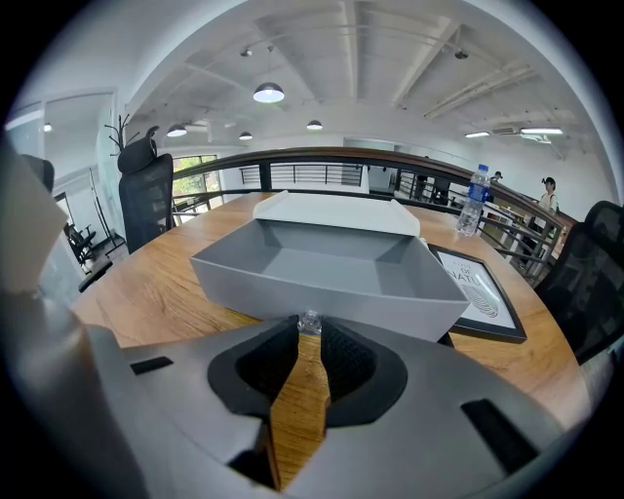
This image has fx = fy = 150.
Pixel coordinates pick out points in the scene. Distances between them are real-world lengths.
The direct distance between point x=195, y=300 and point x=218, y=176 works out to 7045 millimetres.
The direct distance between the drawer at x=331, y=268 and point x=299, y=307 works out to 94 millimetres.
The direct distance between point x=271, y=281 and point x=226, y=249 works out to 88 millimetres.
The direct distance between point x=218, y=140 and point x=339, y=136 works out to 4281 millimetres.
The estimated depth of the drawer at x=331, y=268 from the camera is 201 millimetres.
